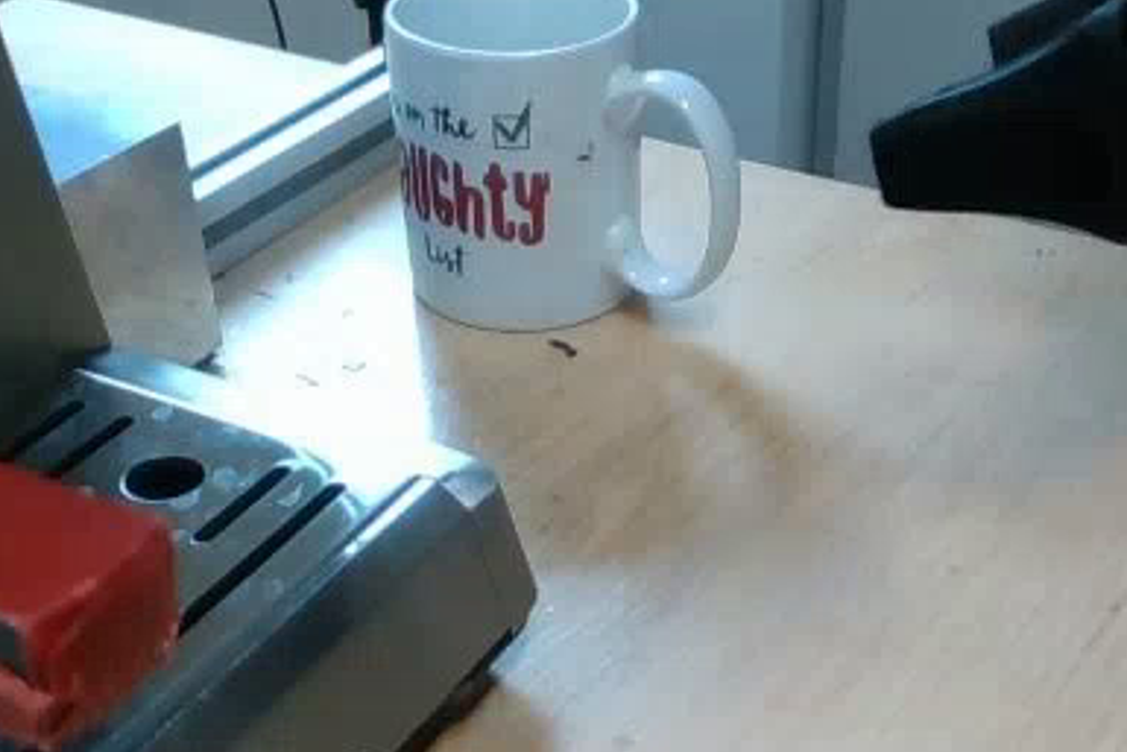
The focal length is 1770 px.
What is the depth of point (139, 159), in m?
0.52
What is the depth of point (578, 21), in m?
0.60
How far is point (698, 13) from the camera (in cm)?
131.8
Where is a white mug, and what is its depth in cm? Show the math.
Position in the image: (516, 92)
Edges: (402, 161), (724, 123)
Size in pixels = sqrt((724 - 402)**2 + (161 - 123)**2) = 324 px
Physical size ~ 10.6 cm
Distance from the camera = focal length * physical size / size in pixels = 1770 * 10.6 / 324 = 57.9 cm
